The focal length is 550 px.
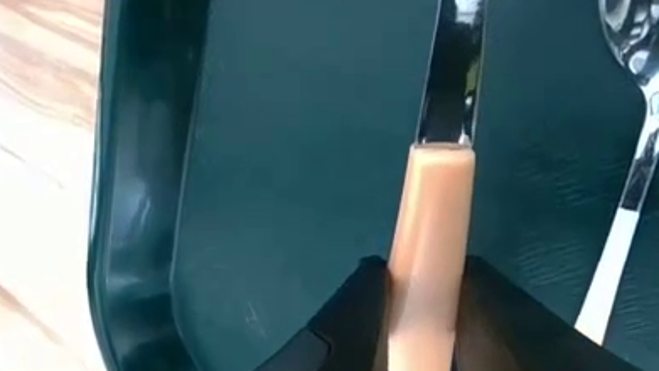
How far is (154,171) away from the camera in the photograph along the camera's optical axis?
177 mm

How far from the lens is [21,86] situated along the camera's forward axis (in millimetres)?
220

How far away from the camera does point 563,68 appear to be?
0.372ft

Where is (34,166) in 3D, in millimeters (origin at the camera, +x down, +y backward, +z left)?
(-8, -228, 121)

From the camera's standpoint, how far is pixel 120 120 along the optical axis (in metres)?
0.164

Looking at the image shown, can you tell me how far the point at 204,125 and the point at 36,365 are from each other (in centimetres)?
17.6

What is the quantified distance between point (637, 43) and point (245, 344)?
0.146 metres

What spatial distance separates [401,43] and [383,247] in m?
0.054

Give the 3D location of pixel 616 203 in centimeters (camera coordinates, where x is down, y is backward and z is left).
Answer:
(0.4, -11.4, -6.2)

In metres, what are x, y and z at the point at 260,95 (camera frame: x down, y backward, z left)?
(-0.026, -0.158, 0.020)

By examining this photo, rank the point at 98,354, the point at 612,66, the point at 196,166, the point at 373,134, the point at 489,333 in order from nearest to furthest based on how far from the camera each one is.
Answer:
the point at 489,333 < the point at 612,66 < the point at 373,134 < the point at 196,166 < the point at 98,354

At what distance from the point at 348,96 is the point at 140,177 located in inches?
2.97

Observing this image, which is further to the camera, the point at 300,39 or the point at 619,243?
the point at 300,39

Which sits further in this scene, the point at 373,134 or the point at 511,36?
the point at 373,134

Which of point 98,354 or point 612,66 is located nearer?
point 612,66

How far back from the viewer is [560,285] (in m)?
0.124

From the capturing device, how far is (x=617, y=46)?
107 mm

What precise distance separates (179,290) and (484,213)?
0.381 ft

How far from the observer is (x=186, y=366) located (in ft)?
0.645

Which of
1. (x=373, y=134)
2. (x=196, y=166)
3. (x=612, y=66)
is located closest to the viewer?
(x=612, y=66)

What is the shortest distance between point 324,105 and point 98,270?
0.308 feet

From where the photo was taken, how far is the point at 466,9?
0.121 m

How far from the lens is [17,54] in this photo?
0.709 ft
